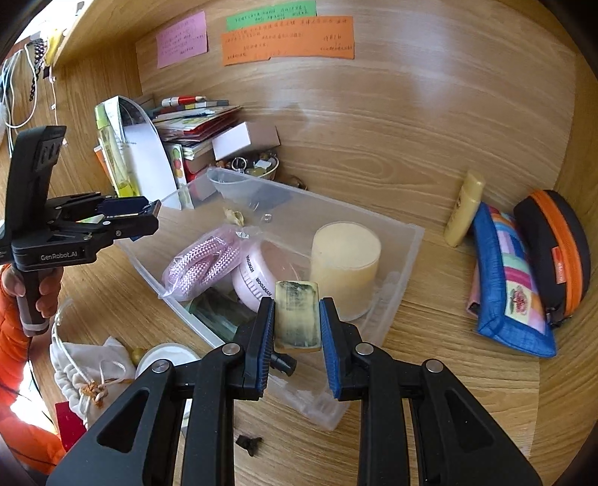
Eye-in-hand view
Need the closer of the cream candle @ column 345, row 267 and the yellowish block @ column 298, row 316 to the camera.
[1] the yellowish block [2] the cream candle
[1]
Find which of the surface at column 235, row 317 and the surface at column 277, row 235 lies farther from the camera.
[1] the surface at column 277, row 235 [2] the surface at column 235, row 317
[1]
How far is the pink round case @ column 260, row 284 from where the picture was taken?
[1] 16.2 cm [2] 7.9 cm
[1]
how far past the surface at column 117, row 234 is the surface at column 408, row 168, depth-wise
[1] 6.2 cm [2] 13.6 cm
[2]
